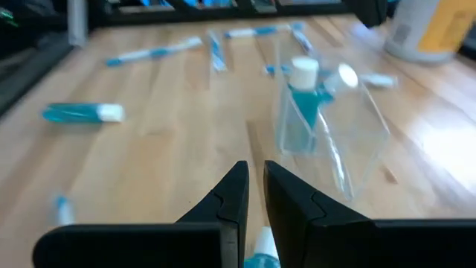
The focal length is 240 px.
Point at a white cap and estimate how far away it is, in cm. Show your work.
Pixel: (305, 68)
Endpoints: (302, 89), (306, 57)
Apparent size = sqrt((306 - 302)**2 + (89 - 57)**2) = 32 px
Real size ~ 2.9 cm
Distance from the camera = focal length * real size / apparent size = 240 * 2.9 / 32 = 21.8 cm
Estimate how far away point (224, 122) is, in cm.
30.1
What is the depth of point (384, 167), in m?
0.24
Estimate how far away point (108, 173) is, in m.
0.24
